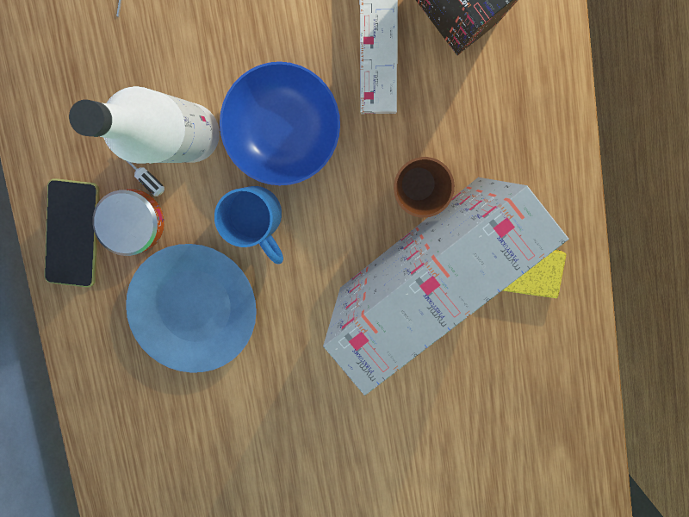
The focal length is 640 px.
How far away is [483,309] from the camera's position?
84.7 centimetres

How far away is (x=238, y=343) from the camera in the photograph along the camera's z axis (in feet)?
2.799

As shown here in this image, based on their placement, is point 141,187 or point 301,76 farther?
point 141,187

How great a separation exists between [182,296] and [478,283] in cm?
44.9

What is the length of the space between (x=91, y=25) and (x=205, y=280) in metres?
0.356

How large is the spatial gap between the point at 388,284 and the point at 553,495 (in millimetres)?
472

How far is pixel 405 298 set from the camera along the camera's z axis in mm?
571

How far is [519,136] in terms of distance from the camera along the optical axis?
811 mm

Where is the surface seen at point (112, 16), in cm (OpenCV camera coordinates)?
(-29.5, -30.7, 81.4)

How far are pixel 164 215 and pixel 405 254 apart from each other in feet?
1.126

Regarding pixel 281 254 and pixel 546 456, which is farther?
pixel 546 456

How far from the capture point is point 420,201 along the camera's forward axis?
0.817 meters

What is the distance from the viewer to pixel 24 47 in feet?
2.710

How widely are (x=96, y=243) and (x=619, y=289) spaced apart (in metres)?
1.053

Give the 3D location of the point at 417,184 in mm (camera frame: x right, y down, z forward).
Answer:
(94, -95, 823)

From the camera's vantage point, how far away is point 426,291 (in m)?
0.569

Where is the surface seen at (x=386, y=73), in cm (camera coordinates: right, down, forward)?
(5.0, -22.2, 77.0)

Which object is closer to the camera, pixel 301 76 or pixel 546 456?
pixel 301 76

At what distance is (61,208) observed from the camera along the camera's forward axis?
0.847 meters

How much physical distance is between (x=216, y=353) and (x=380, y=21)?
473 mm

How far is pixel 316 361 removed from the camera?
0.870m
